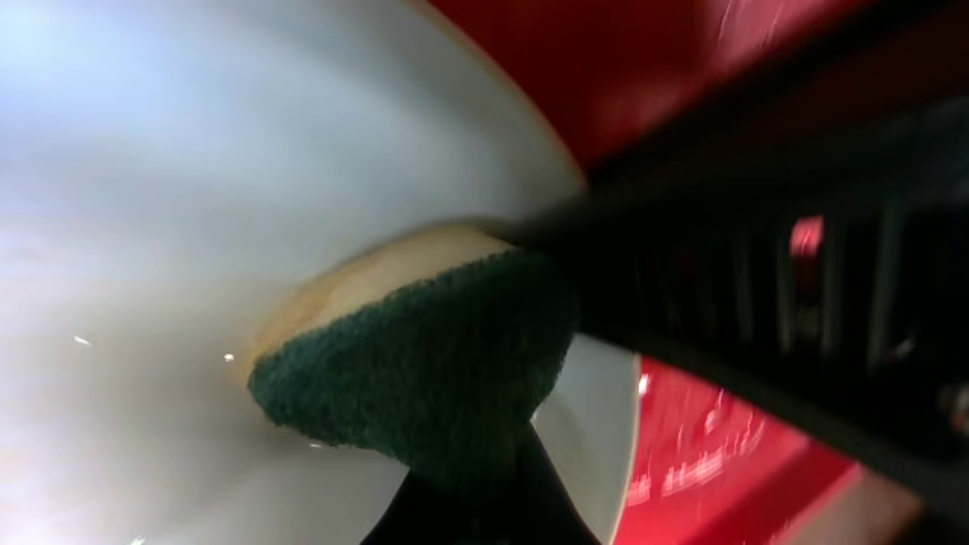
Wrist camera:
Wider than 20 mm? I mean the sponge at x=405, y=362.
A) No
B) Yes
B
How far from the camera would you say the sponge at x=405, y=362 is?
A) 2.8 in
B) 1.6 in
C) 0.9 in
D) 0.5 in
A
